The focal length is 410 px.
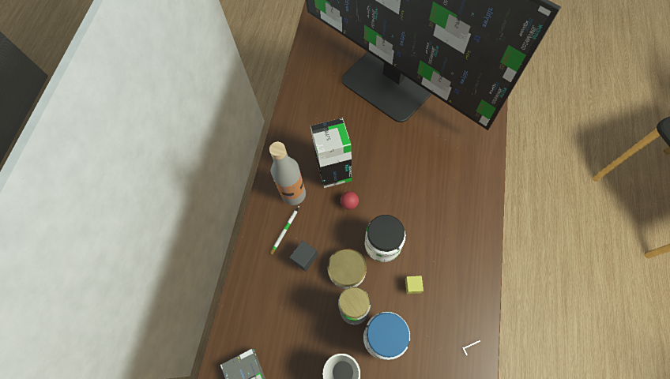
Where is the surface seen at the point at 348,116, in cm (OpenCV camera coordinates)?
(3.4, -19.2, 107.1)

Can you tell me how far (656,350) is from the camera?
1.583 metres

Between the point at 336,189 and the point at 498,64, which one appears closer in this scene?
the point at 498,64

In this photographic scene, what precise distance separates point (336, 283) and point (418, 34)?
0.566 m

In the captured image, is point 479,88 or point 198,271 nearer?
point 479,88

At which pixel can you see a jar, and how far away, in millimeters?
(354, 305), 750 millimeters

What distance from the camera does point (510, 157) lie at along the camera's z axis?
192.5cm

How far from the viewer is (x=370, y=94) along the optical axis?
3.553ft

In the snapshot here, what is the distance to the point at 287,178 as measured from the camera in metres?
0.847

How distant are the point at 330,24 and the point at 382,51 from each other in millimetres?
177

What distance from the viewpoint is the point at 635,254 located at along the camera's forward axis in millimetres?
1727

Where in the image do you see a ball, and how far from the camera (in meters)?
(349, 200), 0.937 meters

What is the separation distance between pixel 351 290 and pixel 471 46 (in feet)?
1.730

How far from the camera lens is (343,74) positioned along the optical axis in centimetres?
112.4

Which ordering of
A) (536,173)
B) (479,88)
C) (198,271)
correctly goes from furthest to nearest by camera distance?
(536,173)
(198,271)
(479,88)

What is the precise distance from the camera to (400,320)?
0.734 m

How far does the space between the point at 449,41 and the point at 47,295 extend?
964 mm

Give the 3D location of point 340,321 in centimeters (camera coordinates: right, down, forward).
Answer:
(1.3, 28.4, 87.5)

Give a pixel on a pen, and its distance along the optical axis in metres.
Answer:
(284, 231), 0.949 metres

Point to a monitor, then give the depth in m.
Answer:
(438, 50), 0.875 m

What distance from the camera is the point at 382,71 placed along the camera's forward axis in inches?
43.69
